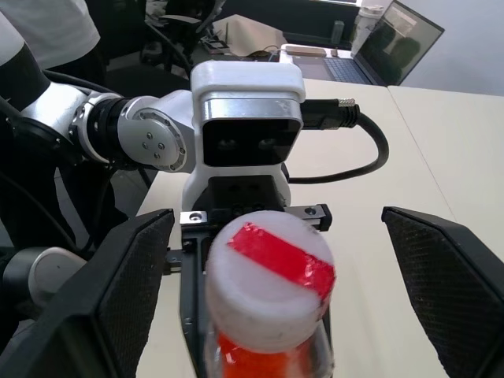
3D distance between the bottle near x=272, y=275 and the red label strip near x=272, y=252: 0.7 centimeters.
